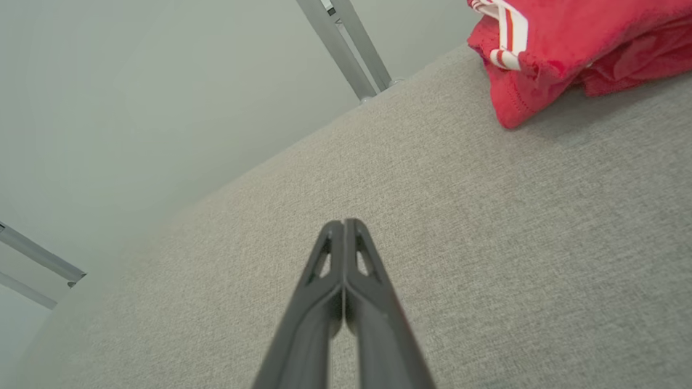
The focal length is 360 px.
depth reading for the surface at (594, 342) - 145 mm.
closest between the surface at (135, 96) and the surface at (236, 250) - The surface at (236, 250).
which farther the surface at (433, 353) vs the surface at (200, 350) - The surface at (200, 350).
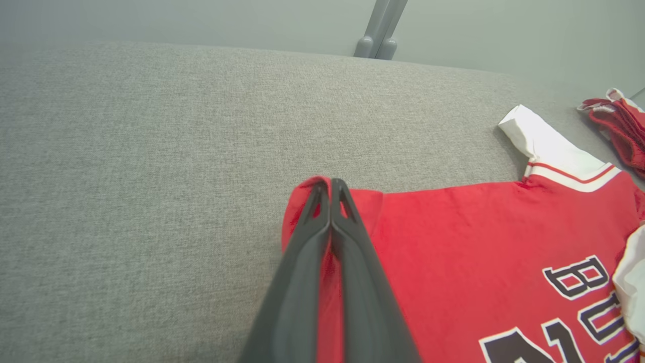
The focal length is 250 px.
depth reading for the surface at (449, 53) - 665 mm.
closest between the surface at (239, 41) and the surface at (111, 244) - The surface at (111, 244).
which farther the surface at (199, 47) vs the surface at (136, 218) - The surface at (199, 47).
